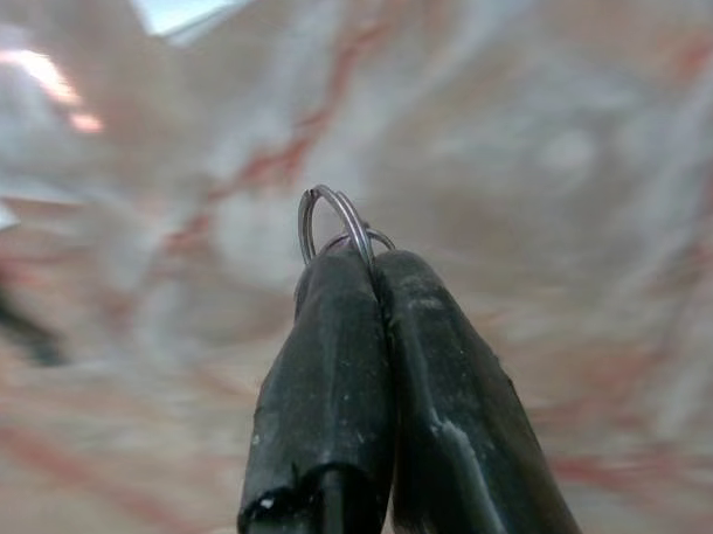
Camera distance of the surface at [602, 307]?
~25.5 centimetres
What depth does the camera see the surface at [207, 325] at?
~26.1 centimetres
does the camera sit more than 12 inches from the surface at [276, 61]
nope
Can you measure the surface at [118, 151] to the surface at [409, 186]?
~13.5 centimetres
